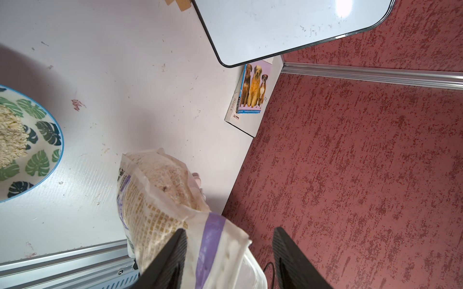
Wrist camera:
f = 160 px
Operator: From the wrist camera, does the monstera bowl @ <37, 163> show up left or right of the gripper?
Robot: left
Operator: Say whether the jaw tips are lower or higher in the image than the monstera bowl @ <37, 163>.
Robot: lower
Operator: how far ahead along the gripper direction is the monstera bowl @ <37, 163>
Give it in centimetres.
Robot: 10.6
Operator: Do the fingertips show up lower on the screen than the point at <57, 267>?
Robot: no
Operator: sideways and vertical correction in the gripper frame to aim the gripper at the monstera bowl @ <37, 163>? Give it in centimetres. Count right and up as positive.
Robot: -23.7, -2.2
